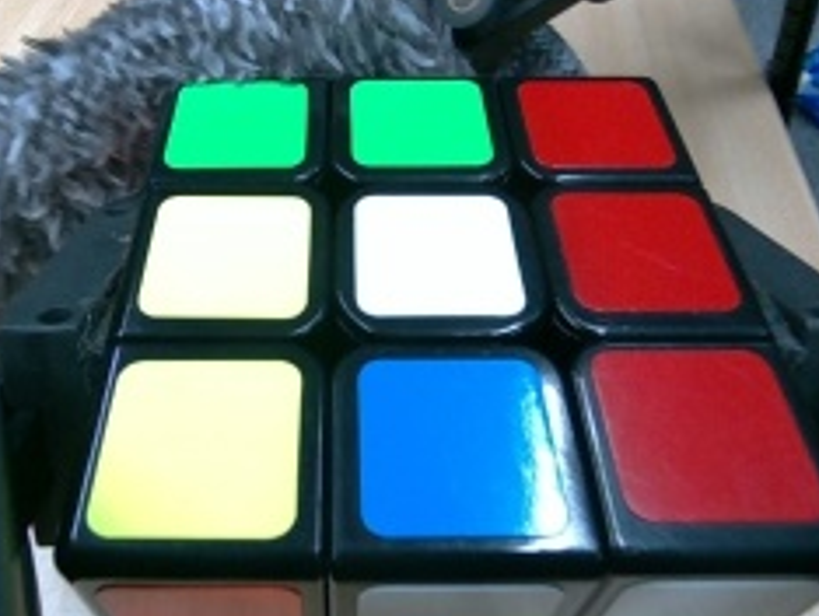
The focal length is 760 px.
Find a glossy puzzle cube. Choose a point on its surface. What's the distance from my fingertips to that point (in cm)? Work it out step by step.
Where the fingertips would meet: pixel (422, 306), depth: about 11.2 cm
Glossy puzzle cube: pixel (435, 316), depth: about 6.8 cm
Forward = object depth - fingertip depth = 6.8 - 11.2 = -4.4 cm
Right of the fingertips: about -0.3 cm
Down from the fingertips: about -0.2 cm
Total distance = sqrt(forward^2 + right^2 + down^2) = sqrt((-4.4)^2 + (-0.3)^2 + (-0.2)^2) = 4.4 cm
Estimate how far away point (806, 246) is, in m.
0.236
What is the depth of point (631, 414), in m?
0.061
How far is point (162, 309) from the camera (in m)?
0.068
